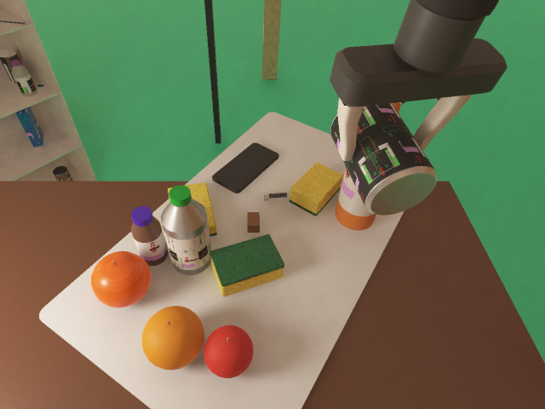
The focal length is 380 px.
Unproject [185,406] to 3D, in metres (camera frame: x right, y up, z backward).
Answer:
(-0.114, -0.262, -0.493)

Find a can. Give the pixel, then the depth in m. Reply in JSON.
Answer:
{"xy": [387, 162], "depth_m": 0.350}

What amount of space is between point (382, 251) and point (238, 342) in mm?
319

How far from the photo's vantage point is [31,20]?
1.356 metres

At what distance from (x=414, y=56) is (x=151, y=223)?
436 mm

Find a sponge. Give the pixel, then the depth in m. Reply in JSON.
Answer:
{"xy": [315, 188], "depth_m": 0.721}

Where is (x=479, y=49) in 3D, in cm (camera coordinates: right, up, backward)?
(17.4, 13.0, -31.8)

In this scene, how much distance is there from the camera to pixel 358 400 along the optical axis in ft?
1.675

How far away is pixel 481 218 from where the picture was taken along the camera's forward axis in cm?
195.8

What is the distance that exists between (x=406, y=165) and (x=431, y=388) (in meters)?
0.357

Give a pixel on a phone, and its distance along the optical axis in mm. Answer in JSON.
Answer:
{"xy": [245, 168], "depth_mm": 796}

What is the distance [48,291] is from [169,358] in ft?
0.846

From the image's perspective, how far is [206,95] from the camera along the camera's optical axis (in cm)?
262.0

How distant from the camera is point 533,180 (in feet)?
7.154

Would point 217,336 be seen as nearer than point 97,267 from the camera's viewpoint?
Yes

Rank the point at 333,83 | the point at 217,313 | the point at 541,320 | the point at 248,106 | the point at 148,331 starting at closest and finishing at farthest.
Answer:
the point at 333,83 → the point at 148,331 → the point at 217,313 → the point at 541,320 → the point at 248,106

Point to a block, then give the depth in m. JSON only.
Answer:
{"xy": [253, 221], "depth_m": 0.683}

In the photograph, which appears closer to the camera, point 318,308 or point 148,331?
point 148,331

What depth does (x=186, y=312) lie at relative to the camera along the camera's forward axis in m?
0.510

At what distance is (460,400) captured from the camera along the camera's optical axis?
0.516m

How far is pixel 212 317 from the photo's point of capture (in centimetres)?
57.7
